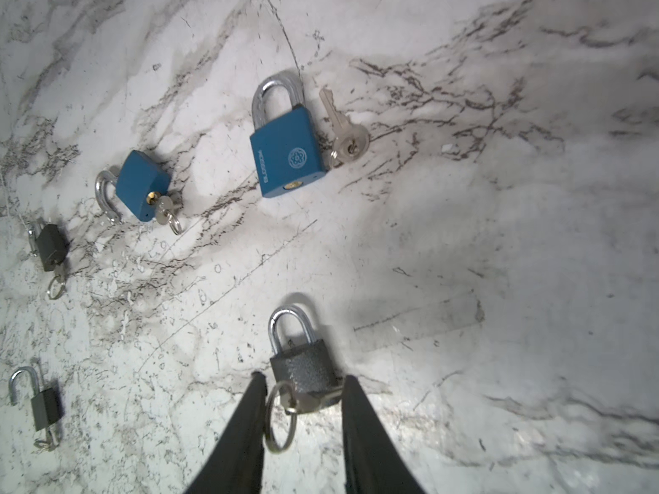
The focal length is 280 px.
<question>If your eyes travel up the frame, which of the key at column 350, row 143 or the small black padlock at column 303, row 364 is the final one they meet?
Options: the small black padlock | the key</question>
<answer>the key</answer>
<question>Starting a slow downward pan at the top of the picture, which would a viewer see before the other: the small black padlock at column 303, row 364 or the key at column 350, row 143?
Options: the key | the small black padlock</question>
<answer>the key</answer>
